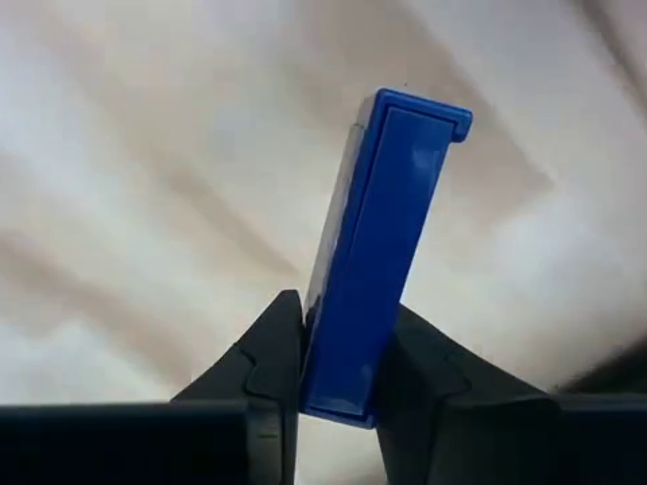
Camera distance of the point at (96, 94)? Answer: 15.1 cm.
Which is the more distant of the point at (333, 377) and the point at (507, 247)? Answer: The point at (507, 247).
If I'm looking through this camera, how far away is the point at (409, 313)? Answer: 9.1 cm.
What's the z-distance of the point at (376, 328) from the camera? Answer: 7.9 cm.
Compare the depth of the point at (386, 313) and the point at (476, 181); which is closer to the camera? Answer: The point at (386, 313).
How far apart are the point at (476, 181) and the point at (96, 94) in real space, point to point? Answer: 14.1 cm.
